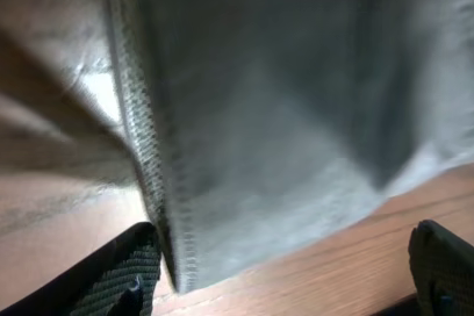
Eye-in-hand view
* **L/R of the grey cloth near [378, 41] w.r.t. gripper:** Right.
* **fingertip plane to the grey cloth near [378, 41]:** 39 mm.
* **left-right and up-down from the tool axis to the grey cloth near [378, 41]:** Right by 28 mm / up by 40 mm.
